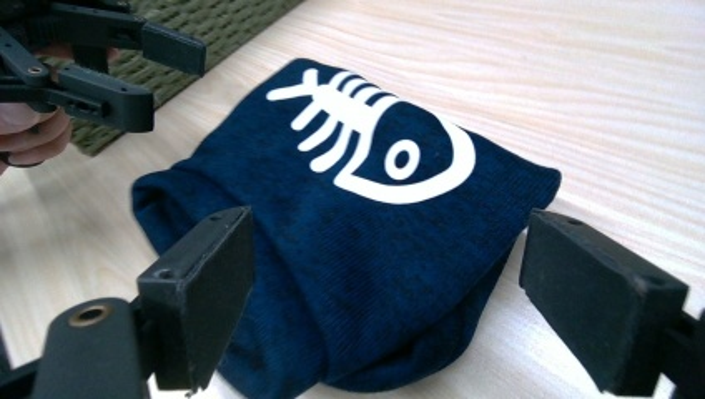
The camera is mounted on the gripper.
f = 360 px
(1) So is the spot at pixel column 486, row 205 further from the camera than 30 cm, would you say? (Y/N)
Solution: N
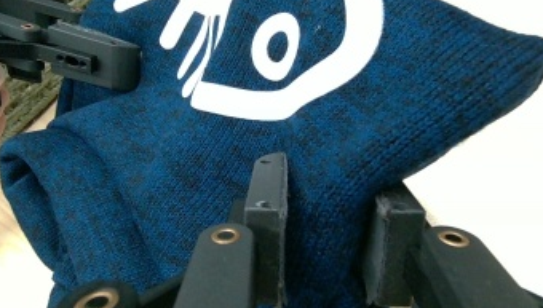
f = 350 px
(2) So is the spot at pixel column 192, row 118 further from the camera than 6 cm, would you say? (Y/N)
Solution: Y
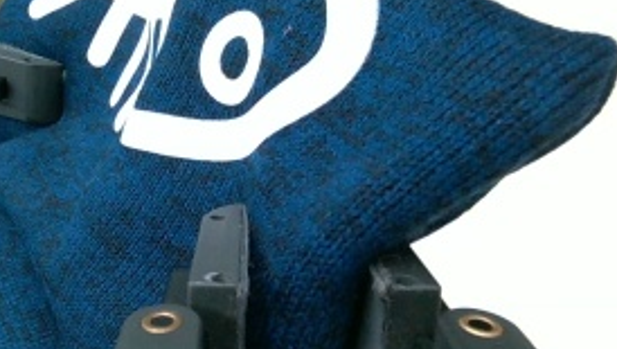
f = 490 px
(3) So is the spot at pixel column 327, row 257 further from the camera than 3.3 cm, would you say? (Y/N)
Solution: Y
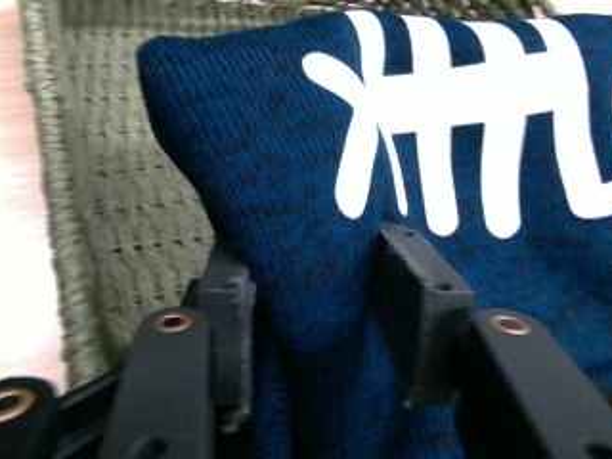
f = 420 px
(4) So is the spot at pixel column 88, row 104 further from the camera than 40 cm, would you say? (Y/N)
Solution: N
